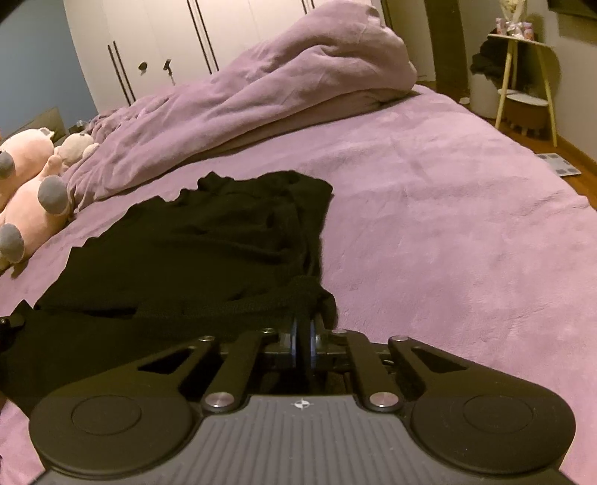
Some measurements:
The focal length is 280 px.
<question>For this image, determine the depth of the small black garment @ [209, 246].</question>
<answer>about 10.1 inches</answer>
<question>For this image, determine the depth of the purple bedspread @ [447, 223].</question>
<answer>about 8.5 inches</answer>
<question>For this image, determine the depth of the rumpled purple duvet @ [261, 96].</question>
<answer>about 19.0 inches</answer>
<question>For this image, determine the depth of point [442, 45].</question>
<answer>about 82.7 inches</answer>
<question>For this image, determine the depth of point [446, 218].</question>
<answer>about 8.7 inches</answer>
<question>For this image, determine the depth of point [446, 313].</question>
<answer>about 6.0 inches</answer>
